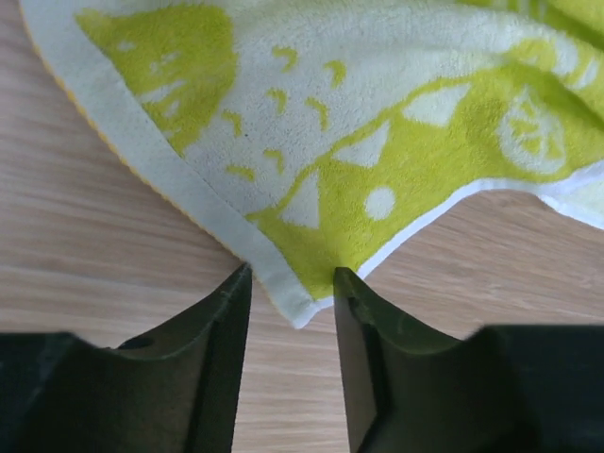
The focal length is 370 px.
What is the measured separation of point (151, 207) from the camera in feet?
0.42

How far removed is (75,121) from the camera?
110 mm

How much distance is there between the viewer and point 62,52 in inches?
4.02

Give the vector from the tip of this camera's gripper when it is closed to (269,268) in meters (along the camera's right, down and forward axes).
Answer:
(-0.010, -0.002, 0.001)

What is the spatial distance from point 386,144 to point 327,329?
0.300 feet

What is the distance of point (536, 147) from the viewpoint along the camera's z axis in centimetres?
16.2

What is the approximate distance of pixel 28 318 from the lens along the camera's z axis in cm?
13.1

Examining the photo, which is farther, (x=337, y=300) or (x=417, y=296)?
(x=417, y=296)

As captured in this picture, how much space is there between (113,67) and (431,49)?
107 millimetres

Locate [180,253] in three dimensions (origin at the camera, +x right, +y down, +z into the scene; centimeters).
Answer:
(-4.6, 0.9, 13.9)

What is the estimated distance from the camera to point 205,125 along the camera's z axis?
4.78 inches

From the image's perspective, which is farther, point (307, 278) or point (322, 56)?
point (307, 278)

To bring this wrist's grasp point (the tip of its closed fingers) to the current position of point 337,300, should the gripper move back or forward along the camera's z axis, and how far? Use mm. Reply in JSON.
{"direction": "back", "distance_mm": 20}

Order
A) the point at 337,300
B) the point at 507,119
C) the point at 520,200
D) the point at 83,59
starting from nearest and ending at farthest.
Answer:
the point at 83,59
the point at 337,300
the point at 507,119
the point at 520,200

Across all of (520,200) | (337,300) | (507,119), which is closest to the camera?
(337,300)

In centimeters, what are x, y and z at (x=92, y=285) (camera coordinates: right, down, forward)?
(-7.6, 2.1, 13.4)

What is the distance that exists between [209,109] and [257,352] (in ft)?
0.36

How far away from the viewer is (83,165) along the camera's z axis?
0.12 m

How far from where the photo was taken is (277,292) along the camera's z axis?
15.6cm

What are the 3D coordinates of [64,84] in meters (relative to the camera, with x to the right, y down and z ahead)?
(-0.068, -0.041, 0.105)

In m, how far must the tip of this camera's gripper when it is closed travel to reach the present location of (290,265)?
0.005

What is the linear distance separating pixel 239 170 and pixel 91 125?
4.7 centimetres

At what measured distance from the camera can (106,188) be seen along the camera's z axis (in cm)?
12.1

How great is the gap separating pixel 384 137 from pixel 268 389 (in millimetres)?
132

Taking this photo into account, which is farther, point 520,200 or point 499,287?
point 499,287

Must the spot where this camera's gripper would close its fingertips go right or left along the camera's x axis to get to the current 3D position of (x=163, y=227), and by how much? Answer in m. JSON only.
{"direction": "left", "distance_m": 0.047}

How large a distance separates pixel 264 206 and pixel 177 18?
2.59 inches
